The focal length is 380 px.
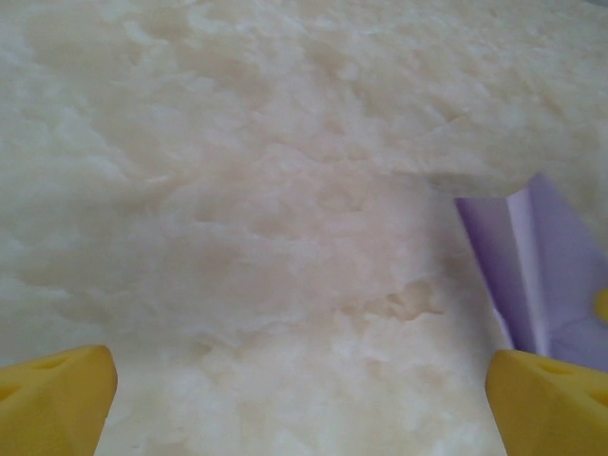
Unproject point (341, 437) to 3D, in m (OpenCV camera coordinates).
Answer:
(0.025, 0.119, 0.215)

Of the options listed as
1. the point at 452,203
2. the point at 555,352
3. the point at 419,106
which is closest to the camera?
the point at 555,352

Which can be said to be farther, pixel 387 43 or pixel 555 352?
pixel 387 43

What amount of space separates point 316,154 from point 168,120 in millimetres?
109

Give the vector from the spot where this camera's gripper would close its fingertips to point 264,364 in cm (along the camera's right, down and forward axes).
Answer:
(-2.0, 4.3, 12.2)

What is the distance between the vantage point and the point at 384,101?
1.088 ft

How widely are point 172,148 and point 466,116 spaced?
0.280 metres

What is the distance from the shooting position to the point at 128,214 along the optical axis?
22.2cm

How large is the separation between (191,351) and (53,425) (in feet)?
0.446

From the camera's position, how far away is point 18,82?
0.753ft

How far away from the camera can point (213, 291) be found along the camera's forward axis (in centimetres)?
22.2

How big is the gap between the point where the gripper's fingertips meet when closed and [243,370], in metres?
0.129

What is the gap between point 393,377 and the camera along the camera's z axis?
0.784ft

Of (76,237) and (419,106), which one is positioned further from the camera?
(419,106)

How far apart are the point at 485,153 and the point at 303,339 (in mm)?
255

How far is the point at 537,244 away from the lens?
0.827 feet

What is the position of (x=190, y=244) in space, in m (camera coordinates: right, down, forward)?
(-0.065, 0.008, 0.228)

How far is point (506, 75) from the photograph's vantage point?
16.29 inches

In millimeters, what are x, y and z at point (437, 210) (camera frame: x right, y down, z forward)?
(114, -17, 305)

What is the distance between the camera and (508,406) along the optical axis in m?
0.086

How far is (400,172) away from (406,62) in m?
0.131

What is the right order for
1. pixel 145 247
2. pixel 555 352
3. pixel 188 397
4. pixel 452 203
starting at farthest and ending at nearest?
pixel 452 203, pixel 555 352, pixel 145 247, pixel 188 397

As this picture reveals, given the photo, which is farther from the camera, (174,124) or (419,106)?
(419,106)

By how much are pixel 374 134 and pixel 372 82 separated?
0.058 metres

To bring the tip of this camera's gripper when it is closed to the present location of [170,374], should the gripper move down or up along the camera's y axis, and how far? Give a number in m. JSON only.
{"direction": "down", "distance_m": 0.042}

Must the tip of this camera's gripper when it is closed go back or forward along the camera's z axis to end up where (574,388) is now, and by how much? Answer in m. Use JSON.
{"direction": "back", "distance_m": 0.023}

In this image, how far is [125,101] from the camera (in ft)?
0.817
